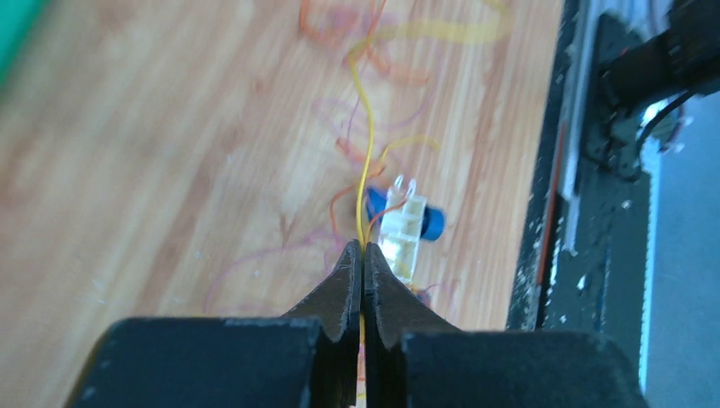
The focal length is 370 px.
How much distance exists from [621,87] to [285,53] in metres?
0.351

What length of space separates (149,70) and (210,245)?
12.9 centimetres

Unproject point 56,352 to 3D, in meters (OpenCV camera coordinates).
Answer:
(-0.177, 0.082, 0.207)

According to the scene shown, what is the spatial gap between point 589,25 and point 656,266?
28.4 cm

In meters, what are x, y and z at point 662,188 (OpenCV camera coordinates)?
(0.338, -0.022, 0.415)

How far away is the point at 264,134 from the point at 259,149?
0.012 m

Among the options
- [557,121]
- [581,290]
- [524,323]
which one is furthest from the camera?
[557,121]

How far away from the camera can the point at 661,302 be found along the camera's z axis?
1.240 feet

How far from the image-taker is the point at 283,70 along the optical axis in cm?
28.7

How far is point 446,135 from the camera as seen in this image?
1.081 ft

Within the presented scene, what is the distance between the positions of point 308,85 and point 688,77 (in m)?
0.341

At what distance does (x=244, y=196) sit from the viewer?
0.850ft

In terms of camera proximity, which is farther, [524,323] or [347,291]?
[524,323]

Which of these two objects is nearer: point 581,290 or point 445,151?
point 445,151

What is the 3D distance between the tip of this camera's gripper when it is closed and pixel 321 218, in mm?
130

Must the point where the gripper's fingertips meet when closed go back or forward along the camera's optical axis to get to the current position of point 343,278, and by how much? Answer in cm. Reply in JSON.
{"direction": "back", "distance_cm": 4.6}

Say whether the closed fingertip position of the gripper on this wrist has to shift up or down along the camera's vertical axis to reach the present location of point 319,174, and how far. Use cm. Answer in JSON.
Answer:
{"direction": "up", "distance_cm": 4.2}

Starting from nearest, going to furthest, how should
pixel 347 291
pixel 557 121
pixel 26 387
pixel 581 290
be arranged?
1. pixel 347 291
2. pixel 26 387
3. pixel 581 290
4. pixel 557 121

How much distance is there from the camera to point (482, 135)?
34.4 centimetres

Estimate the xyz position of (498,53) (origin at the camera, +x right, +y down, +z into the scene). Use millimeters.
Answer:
(134, -156, 371)

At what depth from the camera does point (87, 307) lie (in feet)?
0.707

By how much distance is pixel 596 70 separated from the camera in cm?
41.1

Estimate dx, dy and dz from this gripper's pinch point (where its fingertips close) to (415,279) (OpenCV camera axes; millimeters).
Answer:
(40, 40, 143)

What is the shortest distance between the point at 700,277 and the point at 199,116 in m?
0.535

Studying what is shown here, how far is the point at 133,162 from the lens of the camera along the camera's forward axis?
0.782 feet

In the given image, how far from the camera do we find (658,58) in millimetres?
351

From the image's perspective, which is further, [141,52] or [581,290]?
[581,290]
